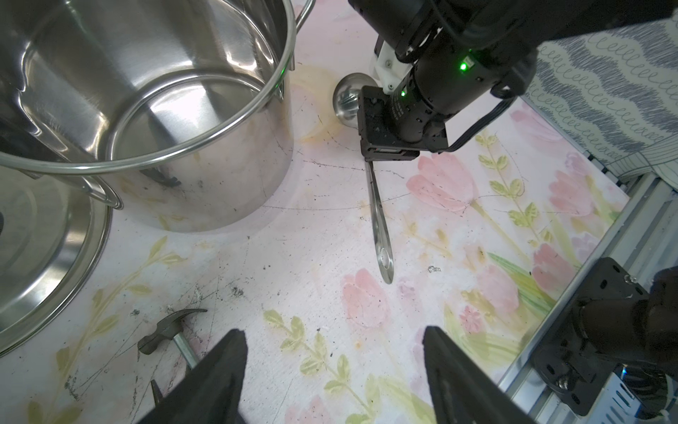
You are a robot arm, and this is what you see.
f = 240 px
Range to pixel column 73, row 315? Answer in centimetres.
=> 26.0 centimetres
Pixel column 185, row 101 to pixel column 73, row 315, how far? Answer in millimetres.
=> 285 millimetres
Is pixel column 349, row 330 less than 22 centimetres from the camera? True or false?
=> false
